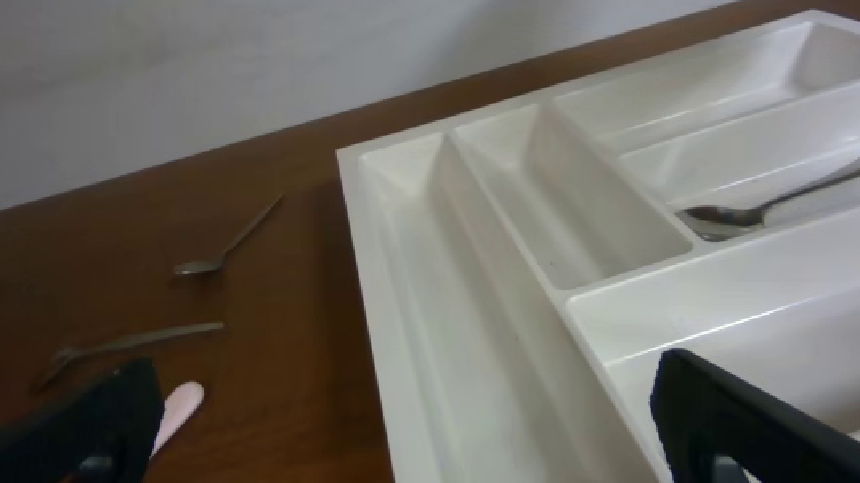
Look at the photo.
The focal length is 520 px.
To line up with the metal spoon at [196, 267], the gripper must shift left.
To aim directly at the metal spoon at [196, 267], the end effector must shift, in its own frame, down.
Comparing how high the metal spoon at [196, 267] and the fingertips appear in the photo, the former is higher.
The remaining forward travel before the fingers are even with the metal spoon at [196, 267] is 282 mm.
